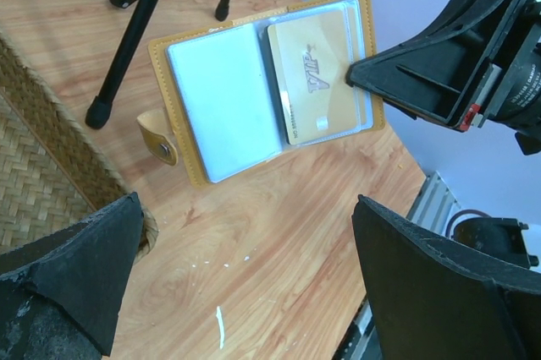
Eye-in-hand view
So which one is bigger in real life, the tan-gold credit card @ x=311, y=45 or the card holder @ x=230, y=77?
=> the card holder
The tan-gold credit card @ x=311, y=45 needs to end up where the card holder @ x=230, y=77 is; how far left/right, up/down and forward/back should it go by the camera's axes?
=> left 5.5 cm, down 2.4 cm, back 0.8 cm
